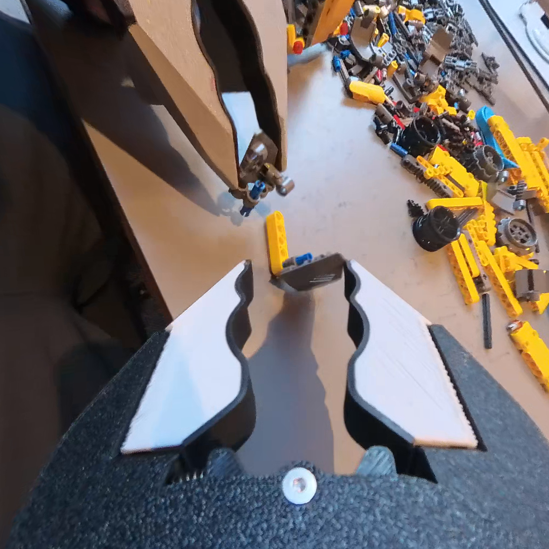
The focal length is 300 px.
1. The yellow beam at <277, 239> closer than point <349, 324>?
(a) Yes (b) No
(b)
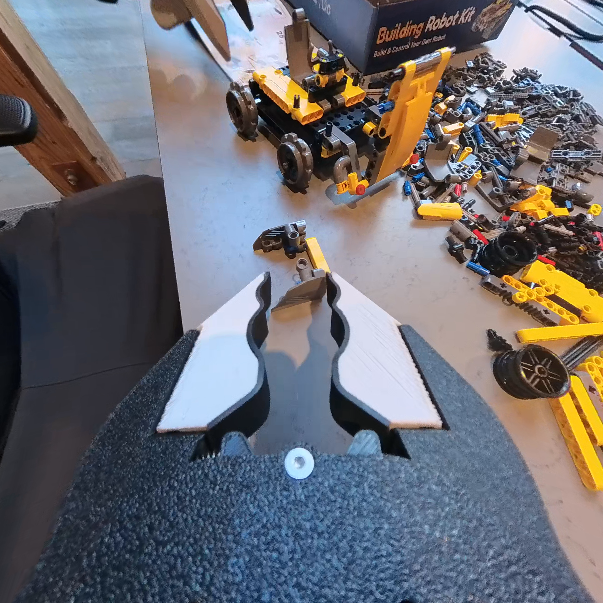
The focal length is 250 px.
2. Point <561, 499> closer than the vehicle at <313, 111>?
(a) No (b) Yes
(b)
